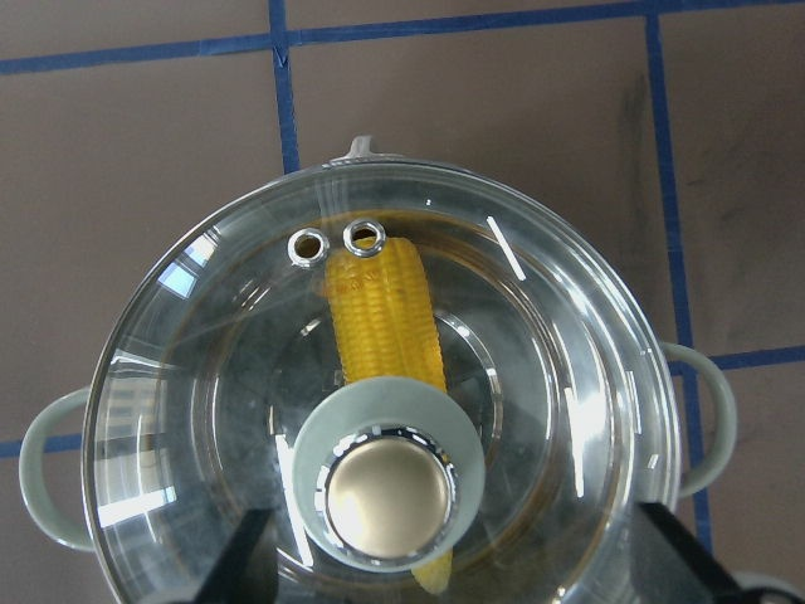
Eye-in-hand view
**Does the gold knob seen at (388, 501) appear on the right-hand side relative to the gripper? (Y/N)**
N

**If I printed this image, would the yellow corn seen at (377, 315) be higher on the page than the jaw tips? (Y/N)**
Y

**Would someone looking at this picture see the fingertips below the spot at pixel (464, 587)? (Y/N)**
N

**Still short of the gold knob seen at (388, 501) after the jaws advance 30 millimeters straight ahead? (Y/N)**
N

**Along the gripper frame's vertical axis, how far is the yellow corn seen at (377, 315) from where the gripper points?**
42 millimeters up

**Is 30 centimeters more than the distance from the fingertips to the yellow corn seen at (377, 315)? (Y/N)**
Y

